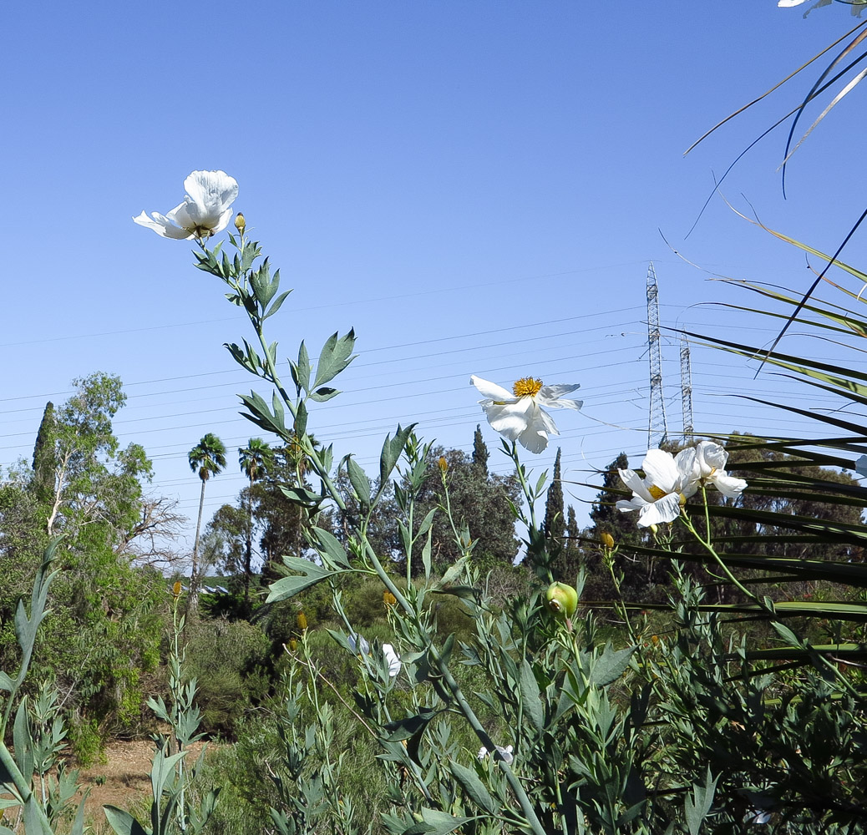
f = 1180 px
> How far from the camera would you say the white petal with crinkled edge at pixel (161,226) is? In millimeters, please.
1371 millimeters
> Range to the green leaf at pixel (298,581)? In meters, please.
1.111 meters
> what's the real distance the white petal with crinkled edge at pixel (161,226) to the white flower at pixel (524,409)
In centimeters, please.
47.2 centimeters
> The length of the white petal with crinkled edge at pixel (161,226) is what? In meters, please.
0.071 meters
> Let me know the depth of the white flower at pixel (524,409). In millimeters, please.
1348 millimeters
